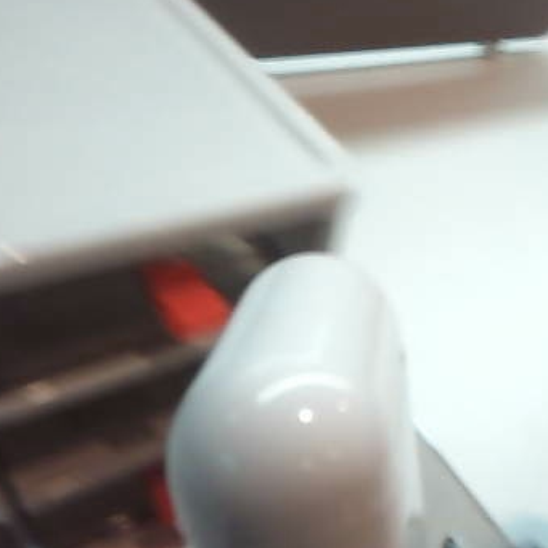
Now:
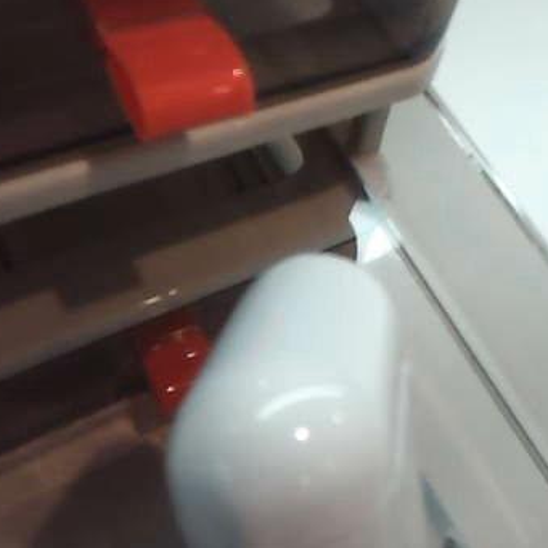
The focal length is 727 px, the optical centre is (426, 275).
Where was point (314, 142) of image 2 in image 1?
hidden
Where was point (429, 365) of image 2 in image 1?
hidden
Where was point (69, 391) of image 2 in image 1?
[100, 518]
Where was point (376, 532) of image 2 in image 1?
moved
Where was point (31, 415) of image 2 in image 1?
[74, 535]
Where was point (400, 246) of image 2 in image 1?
hidden
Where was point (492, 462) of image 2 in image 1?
out of view
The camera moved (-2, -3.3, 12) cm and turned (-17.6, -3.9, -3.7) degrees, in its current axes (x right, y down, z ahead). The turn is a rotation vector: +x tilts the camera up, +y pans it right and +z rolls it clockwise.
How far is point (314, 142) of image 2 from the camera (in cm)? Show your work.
In image 1: hidden, so can't triangulate
Estimated depth ≈ 17.8 cm
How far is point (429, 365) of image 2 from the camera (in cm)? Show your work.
In image 1: hidden, so can't triangulate
Estimated depth ≈ 22.7 cm
